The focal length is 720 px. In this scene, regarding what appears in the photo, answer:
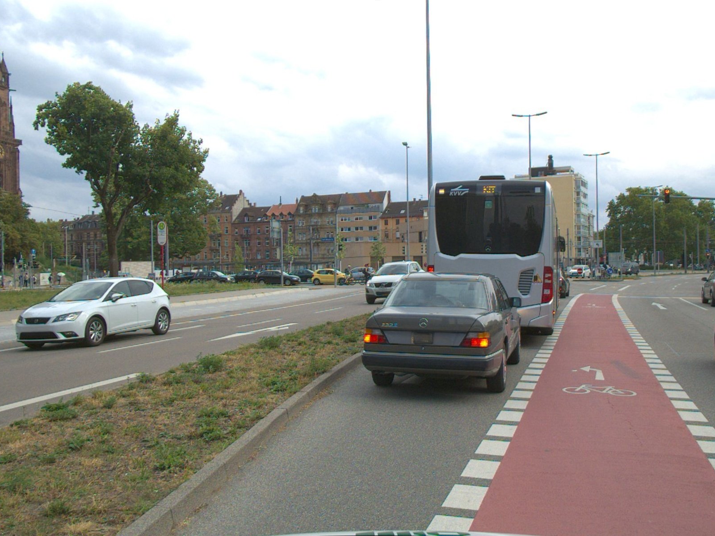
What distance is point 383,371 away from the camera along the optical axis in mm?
8488

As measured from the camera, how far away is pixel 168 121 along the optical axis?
40.9 metres

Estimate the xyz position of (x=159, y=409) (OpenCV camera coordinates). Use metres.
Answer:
(-1.99, 1.36, 7.32)

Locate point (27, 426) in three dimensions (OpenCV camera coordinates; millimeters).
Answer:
(-2960, 1360, 6564)

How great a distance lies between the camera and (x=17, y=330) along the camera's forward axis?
71.0ft

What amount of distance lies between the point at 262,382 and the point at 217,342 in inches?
266

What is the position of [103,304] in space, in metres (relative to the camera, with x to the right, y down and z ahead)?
(-5.77, 0.79, 16.59)

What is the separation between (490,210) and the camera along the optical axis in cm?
1420

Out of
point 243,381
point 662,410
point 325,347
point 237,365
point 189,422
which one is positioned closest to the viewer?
point 189,422

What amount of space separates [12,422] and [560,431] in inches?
216

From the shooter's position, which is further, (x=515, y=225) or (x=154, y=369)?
(x=515, y=225)

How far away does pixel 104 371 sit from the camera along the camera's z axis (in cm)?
1136

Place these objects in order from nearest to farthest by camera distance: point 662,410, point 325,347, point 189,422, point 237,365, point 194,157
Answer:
point 189,422 → point 662,410 → point 237,365 → point 325,347 → point 194,157

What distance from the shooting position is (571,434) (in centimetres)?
667

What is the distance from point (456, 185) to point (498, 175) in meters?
1.00

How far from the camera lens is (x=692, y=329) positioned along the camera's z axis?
1798 centimetres

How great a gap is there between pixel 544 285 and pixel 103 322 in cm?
968

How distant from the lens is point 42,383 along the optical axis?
10.3m

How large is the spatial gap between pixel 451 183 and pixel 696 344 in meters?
5.95

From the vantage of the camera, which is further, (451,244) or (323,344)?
(451,244)

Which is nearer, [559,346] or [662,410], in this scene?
[662,410]

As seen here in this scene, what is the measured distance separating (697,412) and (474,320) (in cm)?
255

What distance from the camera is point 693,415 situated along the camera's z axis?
759 centimetres
